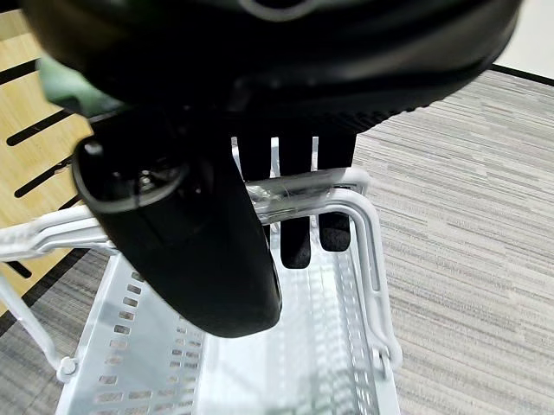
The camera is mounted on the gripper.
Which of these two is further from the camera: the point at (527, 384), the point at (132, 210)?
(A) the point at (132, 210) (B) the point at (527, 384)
(B)
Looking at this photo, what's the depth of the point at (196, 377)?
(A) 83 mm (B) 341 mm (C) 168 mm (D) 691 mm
(B)
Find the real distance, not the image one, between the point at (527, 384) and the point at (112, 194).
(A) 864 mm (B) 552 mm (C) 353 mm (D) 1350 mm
(A)
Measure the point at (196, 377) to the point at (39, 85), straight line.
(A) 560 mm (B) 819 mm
(A)
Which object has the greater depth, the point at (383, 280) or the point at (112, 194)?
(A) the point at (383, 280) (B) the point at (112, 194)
(A)
